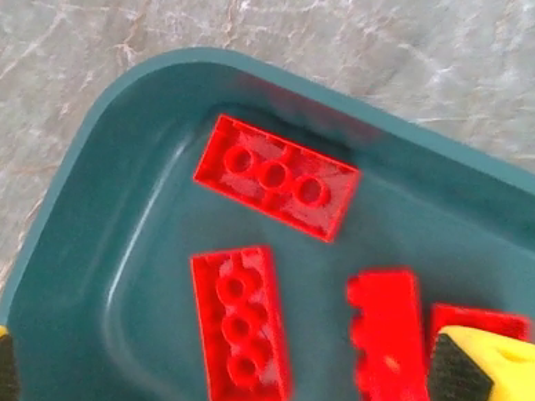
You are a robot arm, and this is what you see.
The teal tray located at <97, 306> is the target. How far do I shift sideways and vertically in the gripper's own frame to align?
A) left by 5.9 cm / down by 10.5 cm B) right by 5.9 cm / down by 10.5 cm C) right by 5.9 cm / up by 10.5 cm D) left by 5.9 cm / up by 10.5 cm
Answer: A
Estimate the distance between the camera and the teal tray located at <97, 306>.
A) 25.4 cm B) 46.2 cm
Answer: A
